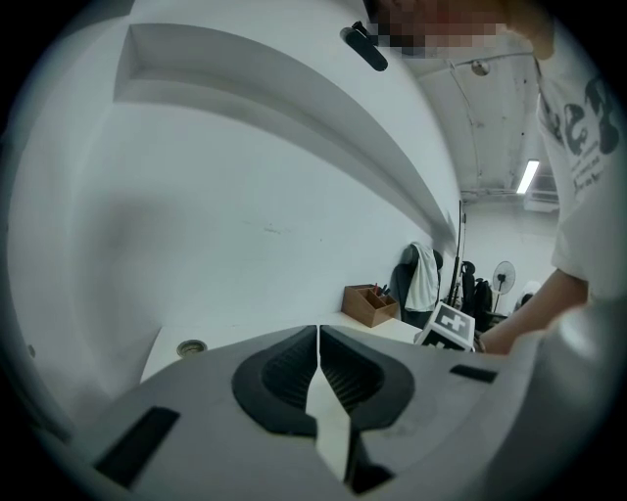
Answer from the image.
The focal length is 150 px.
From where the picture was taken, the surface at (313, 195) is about 18.9 in away.
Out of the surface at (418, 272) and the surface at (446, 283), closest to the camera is the surface at (418, 272).
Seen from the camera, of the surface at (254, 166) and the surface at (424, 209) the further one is the surface at (424, 209).
